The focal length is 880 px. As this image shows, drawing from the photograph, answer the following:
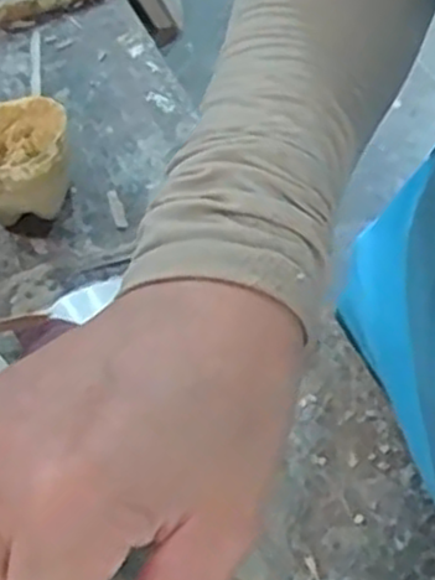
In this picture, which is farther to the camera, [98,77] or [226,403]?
[98,77]

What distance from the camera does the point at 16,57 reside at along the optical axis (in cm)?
55.3

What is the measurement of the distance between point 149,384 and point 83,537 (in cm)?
3.6

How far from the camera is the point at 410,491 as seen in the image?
39.2cm

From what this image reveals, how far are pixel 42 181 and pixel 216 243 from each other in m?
0.224

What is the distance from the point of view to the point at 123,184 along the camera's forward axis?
1.606 feet

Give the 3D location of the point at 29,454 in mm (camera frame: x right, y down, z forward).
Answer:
(-41, 35, 192)

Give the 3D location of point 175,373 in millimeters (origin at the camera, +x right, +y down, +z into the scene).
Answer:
(-10, 19, 208)

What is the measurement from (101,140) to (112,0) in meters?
0.137

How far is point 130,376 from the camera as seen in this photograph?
0.676ft

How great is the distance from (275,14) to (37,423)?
0.583 feet

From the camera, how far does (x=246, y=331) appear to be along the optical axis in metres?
0.220

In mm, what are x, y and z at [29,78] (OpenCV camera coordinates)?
(-120, -134, 539)

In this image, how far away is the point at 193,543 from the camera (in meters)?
0.213

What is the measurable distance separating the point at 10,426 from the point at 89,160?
31.5cm

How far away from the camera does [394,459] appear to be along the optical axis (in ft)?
1.313

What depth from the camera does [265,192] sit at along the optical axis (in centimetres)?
24.6

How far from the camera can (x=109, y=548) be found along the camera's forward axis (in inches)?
7.39

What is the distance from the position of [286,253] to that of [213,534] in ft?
0.244
